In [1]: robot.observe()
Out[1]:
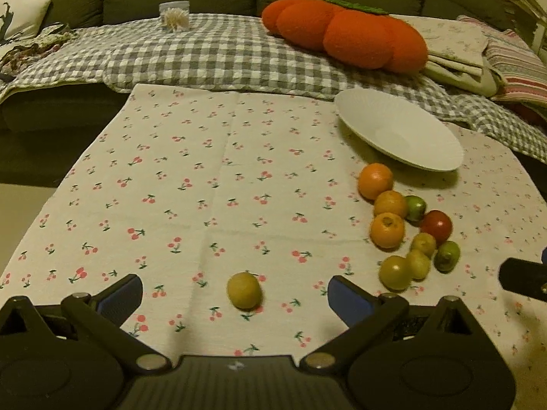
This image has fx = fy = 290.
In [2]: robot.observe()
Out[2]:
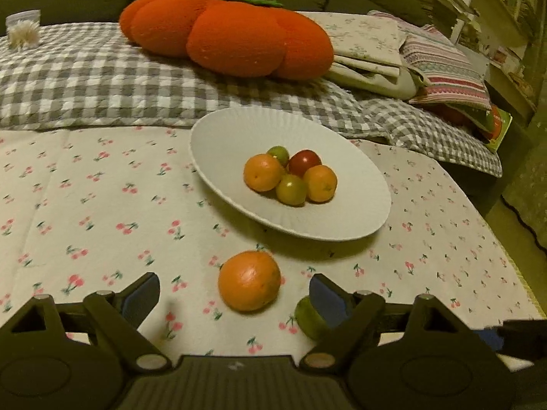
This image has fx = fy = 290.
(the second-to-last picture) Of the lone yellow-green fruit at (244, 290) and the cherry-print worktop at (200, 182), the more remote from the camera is the cherry-print worktop.
